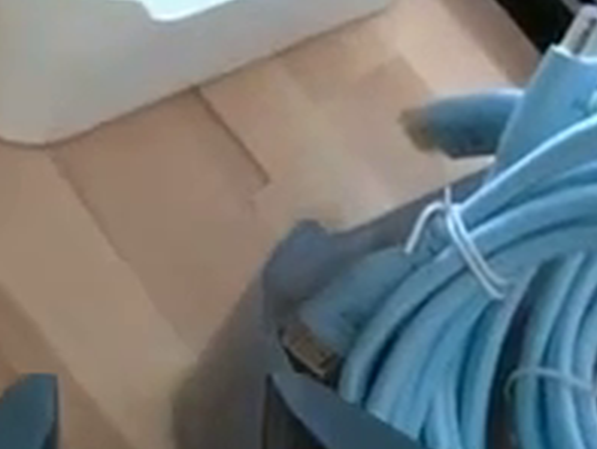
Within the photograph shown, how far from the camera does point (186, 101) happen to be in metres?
0.306

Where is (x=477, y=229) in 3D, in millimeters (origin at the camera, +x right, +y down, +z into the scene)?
(40, 1, 243)

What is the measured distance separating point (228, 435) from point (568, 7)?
0.200m

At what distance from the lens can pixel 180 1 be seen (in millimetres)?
318

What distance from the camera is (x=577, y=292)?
267mm

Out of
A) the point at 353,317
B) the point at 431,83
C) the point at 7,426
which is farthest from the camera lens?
the point at 431,83

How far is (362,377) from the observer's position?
10.02 inches

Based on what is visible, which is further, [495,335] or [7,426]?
[495,335]

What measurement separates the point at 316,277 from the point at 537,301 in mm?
60

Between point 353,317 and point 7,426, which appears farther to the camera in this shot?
point 353,317

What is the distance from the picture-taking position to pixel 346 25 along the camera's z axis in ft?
1.142

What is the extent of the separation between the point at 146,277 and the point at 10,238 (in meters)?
0.040

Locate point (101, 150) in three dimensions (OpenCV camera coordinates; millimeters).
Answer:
(-58, -22, 285)

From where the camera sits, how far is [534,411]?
26.9 cm

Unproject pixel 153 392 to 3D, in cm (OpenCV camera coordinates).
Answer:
(-3.9, 4.5, 25.9)

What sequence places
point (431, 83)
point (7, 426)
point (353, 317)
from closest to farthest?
point (7, 426), point (353, 317), point (431, 83)

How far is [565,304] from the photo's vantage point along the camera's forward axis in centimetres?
27.0

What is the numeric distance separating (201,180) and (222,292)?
0.036 meters

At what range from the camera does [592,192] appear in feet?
0.739

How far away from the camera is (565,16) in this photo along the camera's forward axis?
36.9 cm

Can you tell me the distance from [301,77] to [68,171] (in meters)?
0.090

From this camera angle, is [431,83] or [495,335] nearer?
[495,335]

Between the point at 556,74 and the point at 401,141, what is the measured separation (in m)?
0.100
